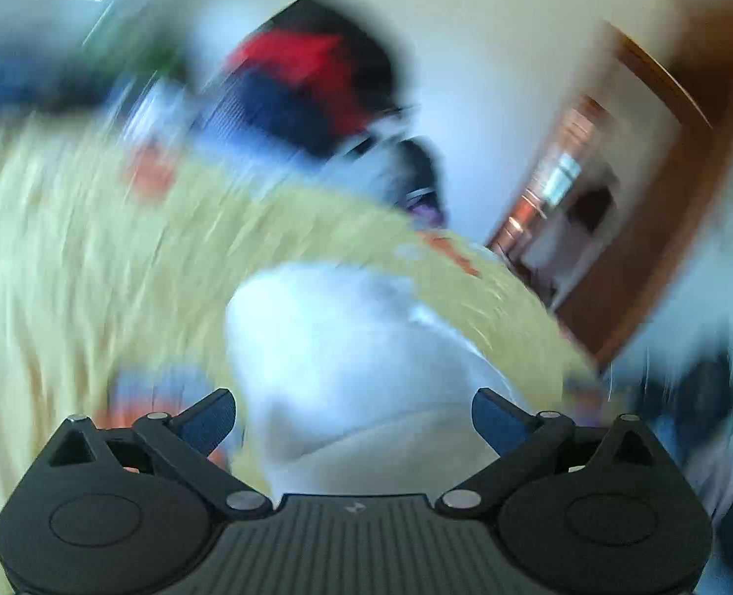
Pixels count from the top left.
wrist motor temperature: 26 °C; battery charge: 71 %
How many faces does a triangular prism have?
A triangular prism has five faces.
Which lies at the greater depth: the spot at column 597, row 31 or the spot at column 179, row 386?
spot at column 597, row 31
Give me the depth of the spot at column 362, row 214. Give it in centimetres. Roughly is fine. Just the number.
71
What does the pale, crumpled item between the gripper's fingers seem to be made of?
It seems to be made of soft white fabric.
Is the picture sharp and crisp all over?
No, much of it is blurry.
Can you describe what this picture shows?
A black gripper is held over a crumpled white item on a yellowish patterned cover, with blurry dark and red items behind it and a brown wooden frame to the right.
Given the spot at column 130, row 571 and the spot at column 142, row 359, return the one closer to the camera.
spot at column 130, row 571
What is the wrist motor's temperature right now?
26 °C
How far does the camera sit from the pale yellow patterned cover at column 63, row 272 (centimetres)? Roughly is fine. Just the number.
25
